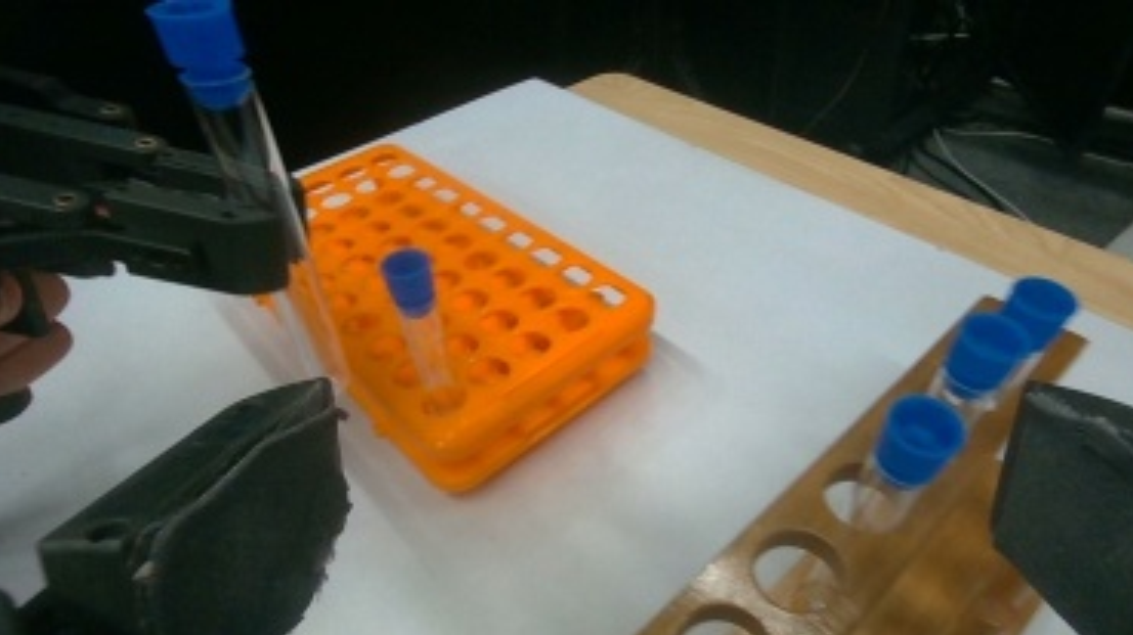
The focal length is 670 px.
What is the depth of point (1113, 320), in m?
0.37
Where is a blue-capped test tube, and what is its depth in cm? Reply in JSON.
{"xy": [406, 268], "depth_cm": 21.6}
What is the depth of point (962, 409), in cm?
18.0
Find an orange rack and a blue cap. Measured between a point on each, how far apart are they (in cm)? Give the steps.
Orange rack: at (548, 317), depth ≈ 29.9 cm
Blue cap: at (922, 440), depth ≈ 14.7 cm
Difference across the image ≈ 10.1 cm
Depth difference = 29.9 − 14.7 = 15.2 cm
Straight-line distance = √(difference across the image² + depth difference²) = √(10.1² + 15.2²) = 18.2 cm
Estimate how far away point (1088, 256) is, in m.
0.42
